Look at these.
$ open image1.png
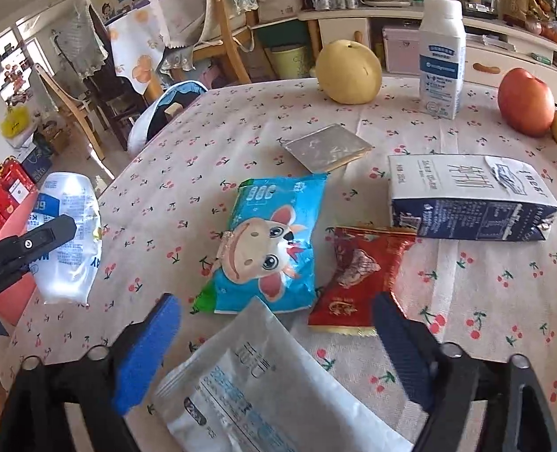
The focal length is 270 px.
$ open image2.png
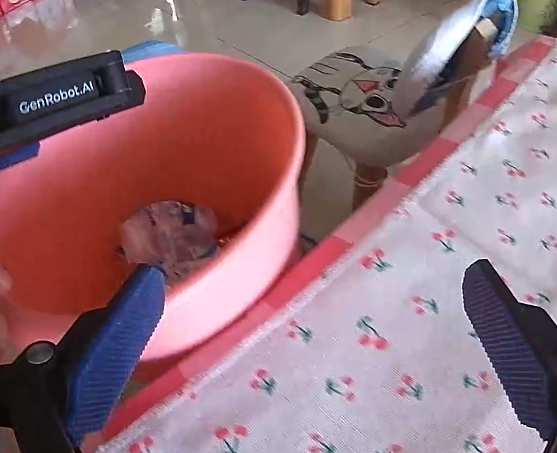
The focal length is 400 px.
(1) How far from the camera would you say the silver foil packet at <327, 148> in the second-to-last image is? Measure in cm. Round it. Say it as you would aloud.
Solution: Twenty-four centimetres
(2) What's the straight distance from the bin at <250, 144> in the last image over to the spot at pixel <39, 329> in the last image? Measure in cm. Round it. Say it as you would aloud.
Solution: Nineteen centimetres
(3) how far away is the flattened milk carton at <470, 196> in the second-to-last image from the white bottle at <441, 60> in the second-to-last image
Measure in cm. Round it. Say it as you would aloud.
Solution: Seventeen centimetres
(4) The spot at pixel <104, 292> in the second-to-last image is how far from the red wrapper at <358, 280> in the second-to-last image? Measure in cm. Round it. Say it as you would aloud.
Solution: Twenty-one centimetres
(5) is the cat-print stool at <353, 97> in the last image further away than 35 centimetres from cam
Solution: Yes
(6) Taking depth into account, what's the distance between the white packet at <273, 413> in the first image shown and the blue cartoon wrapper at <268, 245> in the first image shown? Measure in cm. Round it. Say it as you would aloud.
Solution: Nine centimetres
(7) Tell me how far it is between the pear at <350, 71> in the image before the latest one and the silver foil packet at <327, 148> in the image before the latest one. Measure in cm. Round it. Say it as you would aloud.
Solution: Eleven centimetres
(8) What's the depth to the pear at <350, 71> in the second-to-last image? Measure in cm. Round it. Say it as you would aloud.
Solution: Twenty-six centimetres
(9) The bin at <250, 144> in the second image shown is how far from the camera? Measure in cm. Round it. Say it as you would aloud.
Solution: Twenty-eight centimetres
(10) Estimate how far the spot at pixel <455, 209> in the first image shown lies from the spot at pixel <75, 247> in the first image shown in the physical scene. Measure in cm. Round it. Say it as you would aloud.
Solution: Twenty-four centimetres
